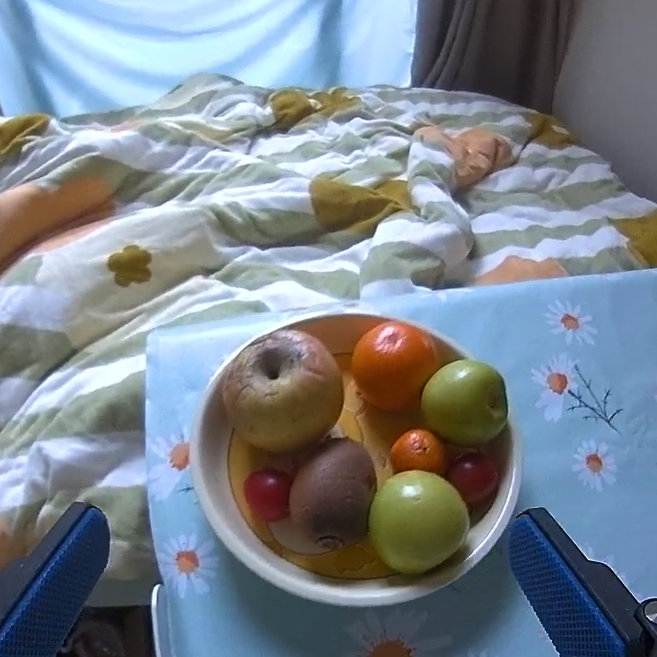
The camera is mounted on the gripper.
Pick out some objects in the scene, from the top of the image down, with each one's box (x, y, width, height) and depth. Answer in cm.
1. cream bowl: [190, 310, 331, 296]; 25.2 cm
2. small orange fruit: [351, 321, 89, 91]; 29.3 cm
3. green apple: [421, 359, 87, 88]; 26.3 cm
4. small orange fruit: [390, 429, 57, 46]; 27.1 cm
5. brown kiwi: [290, 439, 86, 112]; 24.5 cm
6. red round fruit: [446, 452, 54, 55]; 26.3 cm
7. red round fruit: [243, 468, 49, 54]; 26.1 cm
8. green apple: [369, 471, 100, 103]; 22.6 cm

